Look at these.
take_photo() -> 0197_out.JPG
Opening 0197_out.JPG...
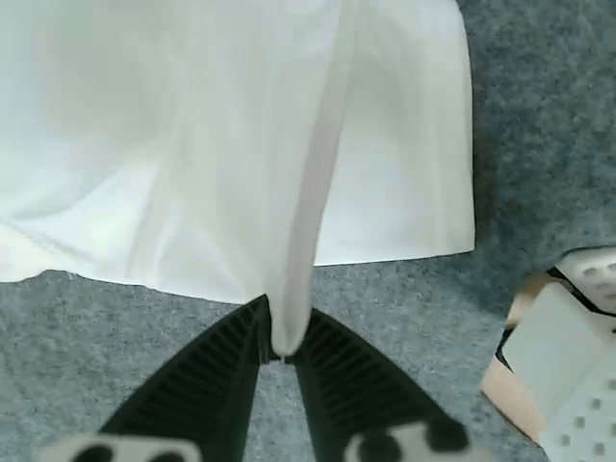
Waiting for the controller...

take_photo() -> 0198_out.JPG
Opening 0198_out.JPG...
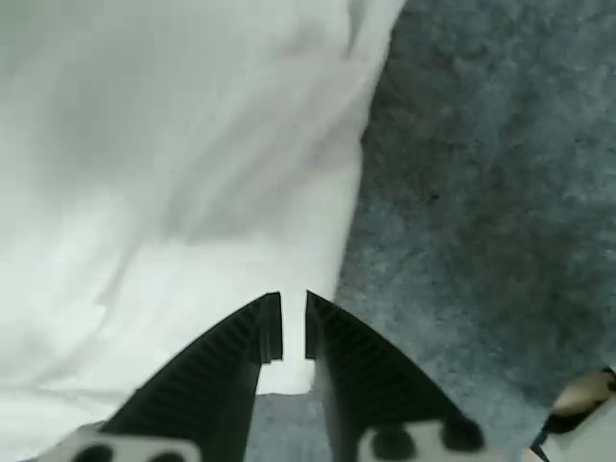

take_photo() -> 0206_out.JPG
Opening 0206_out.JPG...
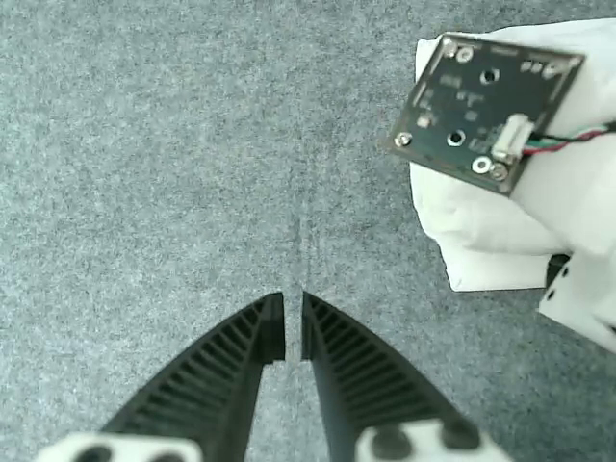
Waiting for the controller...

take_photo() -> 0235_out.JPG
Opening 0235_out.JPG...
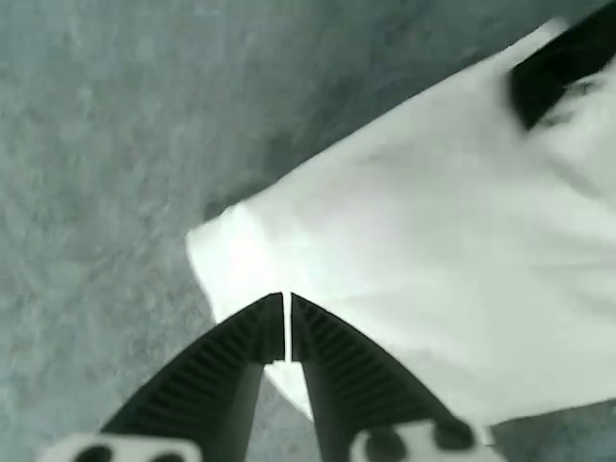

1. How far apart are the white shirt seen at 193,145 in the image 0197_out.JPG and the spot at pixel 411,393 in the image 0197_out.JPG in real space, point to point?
5.4 inches.
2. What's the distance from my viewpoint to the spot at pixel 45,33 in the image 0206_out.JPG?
12.1 inches.
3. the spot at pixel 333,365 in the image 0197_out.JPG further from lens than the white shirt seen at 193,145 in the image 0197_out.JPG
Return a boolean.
False
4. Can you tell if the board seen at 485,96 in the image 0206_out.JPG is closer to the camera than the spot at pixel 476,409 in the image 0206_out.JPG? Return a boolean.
True
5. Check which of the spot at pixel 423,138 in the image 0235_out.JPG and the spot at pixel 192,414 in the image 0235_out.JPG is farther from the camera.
The spot at pixel 423,138 in the image 0235_out.JPG.
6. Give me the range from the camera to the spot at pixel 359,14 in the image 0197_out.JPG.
6.3 inches.
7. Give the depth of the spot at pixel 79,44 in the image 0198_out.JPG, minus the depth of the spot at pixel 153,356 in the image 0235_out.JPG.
-3.4 inches.
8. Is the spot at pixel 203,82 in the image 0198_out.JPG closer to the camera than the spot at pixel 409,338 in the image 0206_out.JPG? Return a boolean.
True
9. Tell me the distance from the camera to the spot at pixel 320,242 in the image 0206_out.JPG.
10.5 inches.
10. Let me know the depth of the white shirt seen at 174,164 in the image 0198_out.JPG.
5.8 inches.
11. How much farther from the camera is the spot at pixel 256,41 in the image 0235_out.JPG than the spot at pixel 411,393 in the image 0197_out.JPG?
4.1 inches.
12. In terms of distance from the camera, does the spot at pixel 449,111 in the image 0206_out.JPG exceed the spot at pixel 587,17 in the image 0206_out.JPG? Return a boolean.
False
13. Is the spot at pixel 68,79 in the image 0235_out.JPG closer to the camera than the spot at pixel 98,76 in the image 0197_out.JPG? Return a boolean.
False
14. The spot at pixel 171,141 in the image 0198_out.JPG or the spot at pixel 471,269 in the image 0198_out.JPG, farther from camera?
The spot at pixel 471,269 in the image 0198_out.JPG.
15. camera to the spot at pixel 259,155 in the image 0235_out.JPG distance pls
7.9 inches.
